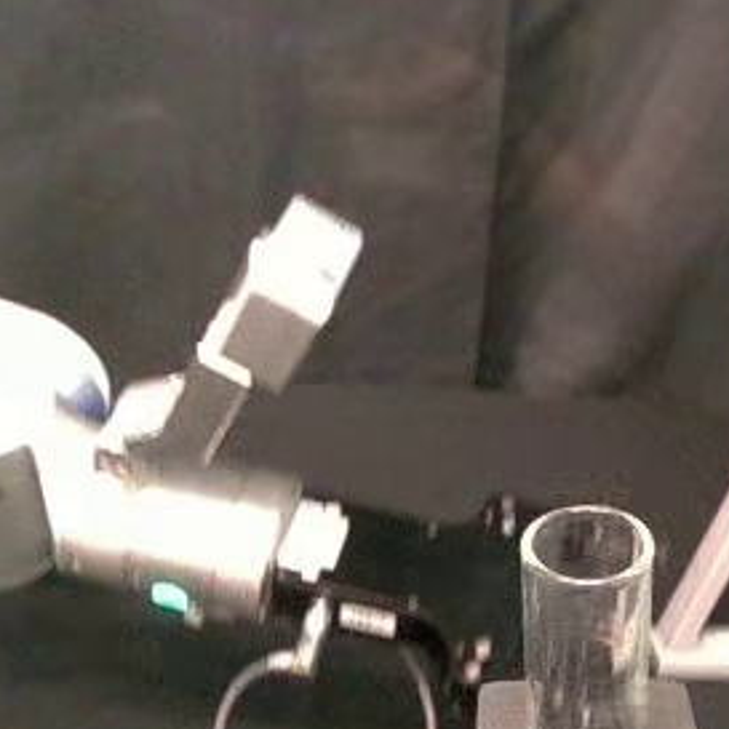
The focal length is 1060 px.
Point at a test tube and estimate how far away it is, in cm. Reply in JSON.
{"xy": [586, 551], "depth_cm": 14.1}
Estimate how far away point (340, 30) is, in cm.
71.4
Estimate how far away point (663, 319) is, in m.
0.85
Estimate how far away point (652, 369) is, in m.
0.87
